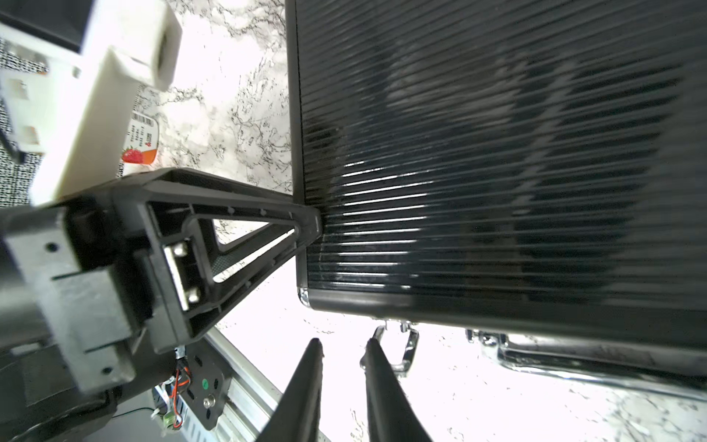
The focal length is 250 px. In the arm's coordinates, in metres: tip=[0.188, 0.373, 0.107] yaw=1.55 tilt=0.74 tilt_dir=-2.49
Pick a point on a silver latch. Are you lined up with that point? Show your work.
Silver latch: pixel (401, 344)
Going straight down, the gripper lands at: (383, 329)
Gap right in the picture ≈ -0.007 m (measured parallel to the ground, though from here the point appears right of the landing spot)
Gap up in the picture ≈ -0.026 m
Picture right, in the arm's axes = (cos(yaw), sin(yaw)) = (cos(1.55), sin(1.55)) = (0.021, 1.000)
Picture up, in the arm's axes = (-sin(yaw), cos(yaw)) = (-1.000, 0.021)
Move = gap right * picture right + gap up * picture up = -0.007 * (0.021, 1.000) + (-0.026) * (-1.000, 0.021) = (0.026, -0.008) m
Target = tip + move = (0.188, 0.373) + (0.026, -0.008) = (0.214, 0.365) m
Distance to move = sqrt(0.026^2 + (-0.008)^2) = 0.027 m
Lined up (within 0.02 m)? 0.027 >= 0.02, so no
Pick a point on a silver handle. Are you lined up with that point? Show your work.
Silver handle: pixel (593, 364)
Going straight down, the gripper lands at: (383, 329)
Gap right in the picture ≈ 0.094 m
Gap up in the picture ≈ -0.015 m
Picture right, in the arm's axes = (cos(yaw), sin(yaw)) = (cos(1.55), sin(1.55)) = (0.021, 1.000)
Picture up, in the arm's axes = (-sin(yaw), cos(yaw)) = (-1.000, 0.021)
Move = gap right * picture right + gap up * picture up = 0.094 * (0.021, 1.000) + (-0.015) * (-1.000, 0.021) = (0.017, 0.094) m
Target = tip + move = (0.188, 0.373) + (0.017, 0.094) = (0.205, 0.467) m
Distance to move = sqrt(0.017^2 + 0.094^2) = 0.096 m
Lined up (within 0.02 m)? 0.096 >= 0.02, so no
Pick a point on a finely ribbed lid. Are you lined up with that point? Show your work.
Finely ribbed lid: pixel (497, 153)
Going straight down, the gripper lands at: (383, 329)
Gap right in the picture ≈ 0.053 m
Gap up in the picture ≈ 0.078 m
Picture right, in the arm's axes = (cos(yaw), sin(yaw)) = (cos(1.55), sin(1.55)) = (0.021, 1.000)
Picture up, in the arm's axes = (-sin(yaw), cos(yaw)) = (-1.000, 0.021)
Move = gap right * picture right + gap up * picture up = 0.053 * (0.021, 1.000) + 0.078 * (-1.000, 0.021) = (-0.077, 0.055) m
Target = tip + move = (0.188, 0.373) + (-0.077, 0.055) = (0.111, 0.428) m
Distance to move = sqrt((-0.077)^2 + 0.055^2) = 0.095 m
Lined up (within 0.02 m)? 0.095 >= 0.02, so no
